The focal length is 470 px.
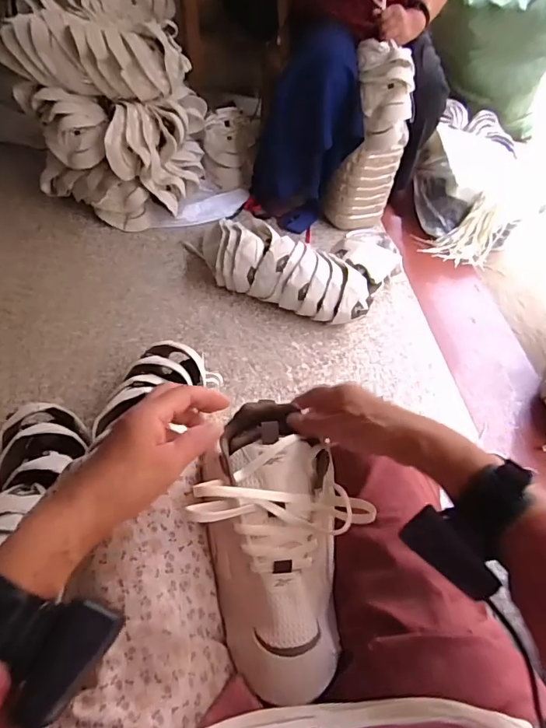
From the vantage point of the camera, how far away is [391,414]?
0.378 meters

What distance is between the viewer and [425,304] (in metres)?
1.242

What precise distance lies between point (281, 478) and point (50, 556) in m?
0.188

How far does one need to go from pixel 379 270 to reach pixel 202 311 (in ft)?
1.606

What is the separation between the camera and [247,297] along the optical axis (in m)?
1.196

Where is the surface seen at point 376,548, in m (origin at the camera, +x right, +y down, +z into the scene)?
(0.091, 0.162, 0.409)

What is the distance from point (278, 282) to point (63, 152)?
0.647 meters

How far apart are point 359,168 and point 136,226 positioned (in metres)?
0.636

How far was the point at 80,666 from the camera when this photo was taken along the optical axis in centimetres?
27.3

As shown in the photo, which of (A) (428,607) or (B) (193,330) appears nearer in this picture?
(A) (428,607)

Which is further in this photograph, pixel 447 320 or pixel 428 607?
pixel 447 320

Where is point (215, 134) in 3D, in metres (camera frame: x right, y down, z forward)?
(-0.173, -0.694, 1.417)

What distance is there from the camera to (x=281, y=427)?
0.449 meters

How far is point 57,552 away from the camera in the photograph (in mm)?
284

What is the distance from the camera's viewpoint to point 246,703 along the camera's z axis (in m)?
0.355

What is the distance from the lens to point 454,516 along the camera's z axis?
342 mm

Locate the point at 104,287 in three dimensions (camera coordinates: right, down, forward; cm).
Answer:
(-41.0, -18.7, 113.9)

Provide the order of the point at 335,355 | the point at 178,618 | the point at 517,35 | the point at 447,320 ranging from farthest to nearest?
the point at 517,35 → the point at 447,320 → the point at 335,355 → the point at 178,618

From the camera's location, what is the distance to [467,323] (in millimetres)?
1211

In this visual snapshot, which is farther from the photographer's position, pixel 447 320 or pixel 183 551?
pixel 447 320

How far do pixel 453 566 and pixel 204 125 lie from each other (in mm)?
1427

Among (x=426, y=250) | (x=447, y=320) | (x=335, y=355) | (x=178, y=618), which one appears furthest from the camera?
(x=426, y=250)

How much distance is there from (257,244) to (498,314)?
66.2 centimetres
